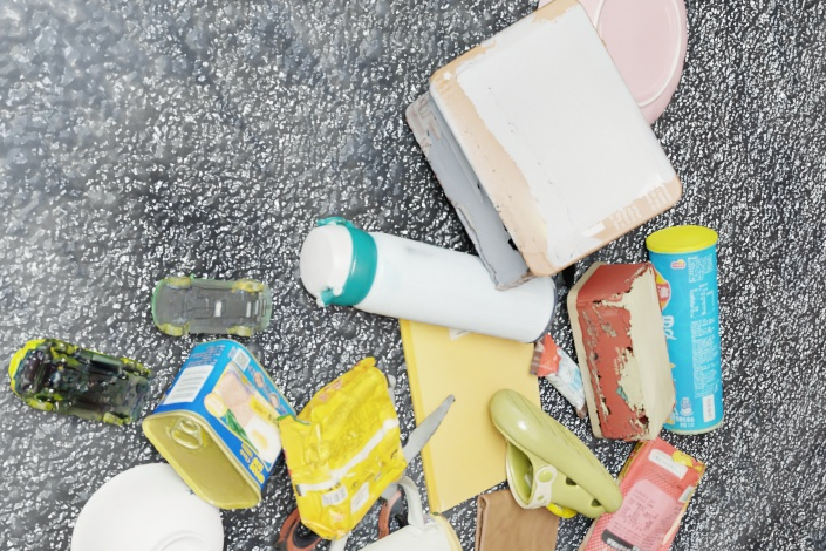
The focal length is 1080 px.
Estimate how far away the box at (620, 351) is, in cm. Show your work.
Opposite edges: (602, 262), (634, 441)
Real size across the view ≈ 17.9 cm
Size in pixels = √((634 − 602)² + (441 − 262)²) = 182 px
Depth = focal length × real size ÷ size in pixels = 1080 × 17.9 ÷ 182 = 106.2 cm
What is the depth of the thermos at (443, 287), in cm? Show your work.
Opposite edges: (301, 254), (549, 323)
Real size across the view ≈ 21.4 cm
Size in pixels = √((549 − 301)² + (323 − 254)²) = 257 px
Depth = focal length × real size ÷ size in pixels = 1080 × 21.4 ÷ 257 = 89.9 cm
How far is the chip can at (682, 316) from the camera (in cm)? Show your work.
Opposite edges: (681, 226), (687, 434)
Real size across the view ≈ 21.9 cm
Size in pixels = √((687 − 681)² + (434 − 226)²) = 208 px
Depth = focal length × real size ÷ size in pixels = 1080 × 21.9 ÷ 208 = 113.7 cm
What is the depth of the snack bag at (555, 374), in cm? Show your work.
Opposite edges: (534, 346), (585, 404)
Real size across the view ≈ 7.6 cm
Size in pixels = √((585 − 534)² + (404 − 346)²) = 77 px
Depth = focal length × real size ÷ size in pixels = 1080 × 7.6 ÷ 77 = 106.6 cm
